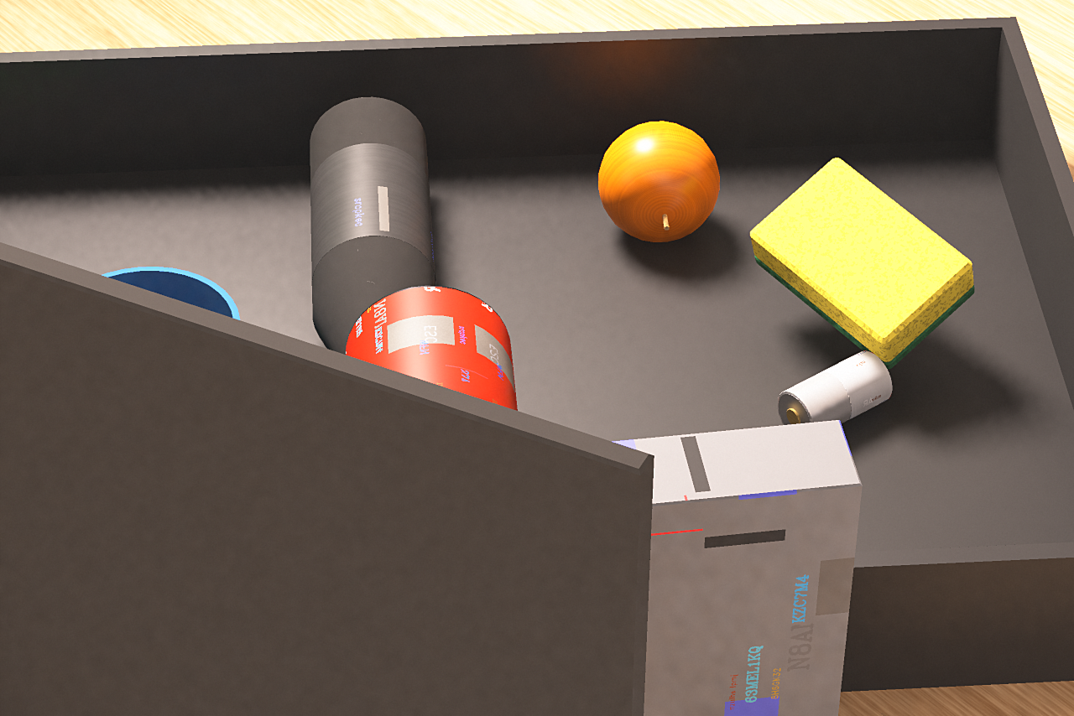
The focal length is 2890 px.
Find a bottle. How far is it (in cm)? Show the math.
Location: (367, 211)
Opposite edges: (311, 226), (431, 224)
Size in the image = sqrt((431 - 311)**2 + (226 - 224)**2) = 120 px
Real size ~ 5.9 cm
Depth = focal length * real size / size in the image = 2890 * 5.9 / 120 = 142.1 cm
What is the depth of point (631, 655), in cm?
73.7
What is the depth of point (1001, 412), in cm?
137.7
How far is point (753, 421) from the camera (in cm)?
137.1
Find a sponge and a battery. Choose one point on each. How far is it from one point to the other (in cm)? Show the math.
Sponge: pixel (862, 262), depth ~ 137.2 cm
Battery: pixel (837, 391), depth ~ 135.1 cm
Gap across the image ~ 6.3 cm
Depth gap = 137.2 - 135.1 = 2.1 cm
Straight-line distance = sqrt(gap across the image**2 + depth gap**2) = sqrt(6.3**2 + 2.1**2) = 6.6 cm
